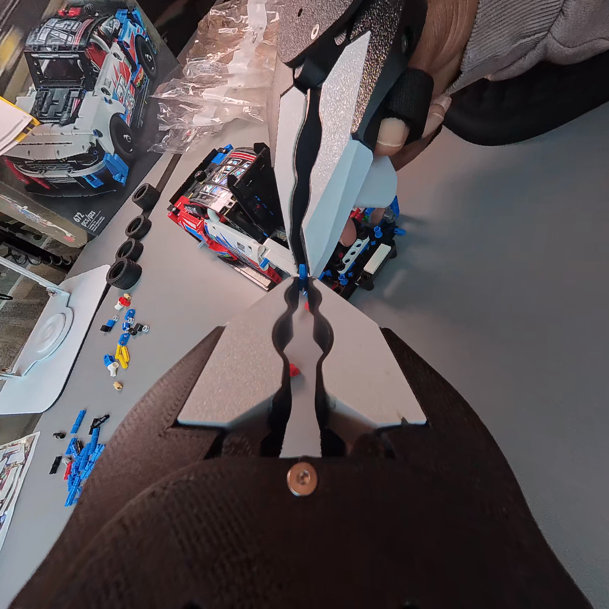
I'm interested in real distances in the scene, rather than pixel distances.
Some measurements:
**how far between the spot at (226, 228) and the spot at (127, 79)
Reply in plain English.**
Roughly 46.4cm in a straight line.

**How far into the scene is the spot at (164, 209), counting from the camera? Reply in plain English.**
The spot at (164, 209) sits about 42.7cm away.

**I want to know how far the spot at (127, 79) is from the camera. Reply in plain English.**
Its depth is about 45.8cm.

